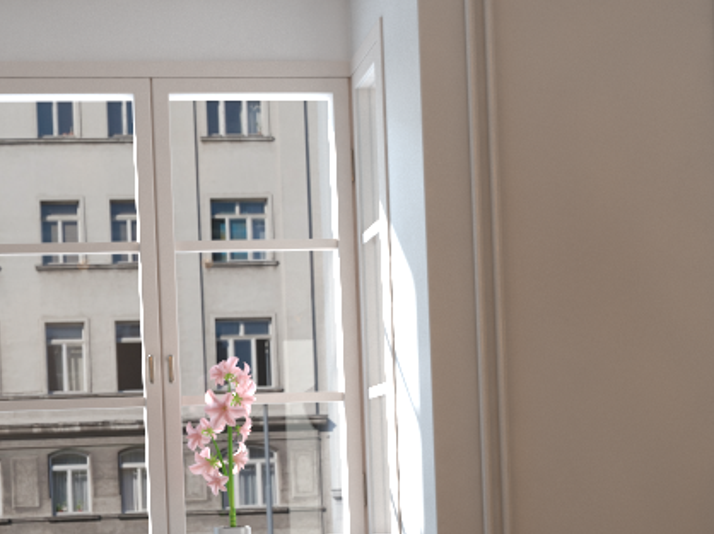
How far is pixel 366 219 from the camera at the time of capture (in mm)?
16492

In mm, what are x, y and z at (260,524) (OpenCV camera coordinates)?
(-3666, 9804, 57048)

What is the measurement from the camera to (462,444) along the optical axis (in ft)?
14.2

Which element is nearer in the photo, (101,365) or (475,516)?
(475,516)

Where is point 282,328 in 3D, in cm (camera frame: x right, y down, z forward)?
(-286, 236, 5841)

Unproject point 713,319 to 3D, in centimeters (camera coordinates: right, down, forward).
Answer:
(104, 16, 453)

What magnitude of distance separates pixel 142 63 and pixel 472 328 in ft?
5.35

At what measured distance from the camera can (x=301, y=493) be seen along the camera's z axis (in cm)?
5716

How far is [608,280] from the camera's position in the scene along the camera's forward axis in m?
4.49

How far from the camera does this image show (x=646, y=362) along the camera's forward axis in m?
4.47

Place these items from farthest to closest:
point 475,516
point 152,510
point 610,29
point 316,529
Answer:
1. point 316,529
2. point 152,510
3. point 610,29
4. point 475,516

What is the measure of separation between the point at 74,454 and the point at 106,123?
511 inches

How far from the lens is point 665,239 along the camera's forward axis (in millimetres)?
4541

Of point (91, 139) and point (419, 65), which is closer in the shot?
point (419, 65)

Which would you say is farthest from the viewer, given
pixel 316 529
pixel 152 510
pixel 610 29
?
pixel 316 529

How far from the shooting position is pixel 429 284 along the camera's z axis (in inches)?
173

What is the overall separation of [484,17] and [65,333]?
55.7m

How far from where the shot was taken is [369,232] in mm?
5155

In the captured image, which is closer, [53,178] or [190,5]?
[190,5]

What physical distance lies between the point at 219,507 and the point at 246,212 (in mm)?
11458

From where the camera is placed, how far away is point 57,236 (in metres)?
59.5

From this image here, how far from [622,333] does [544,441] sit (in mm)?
393

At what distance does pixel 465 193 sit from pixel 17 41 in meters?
1.74
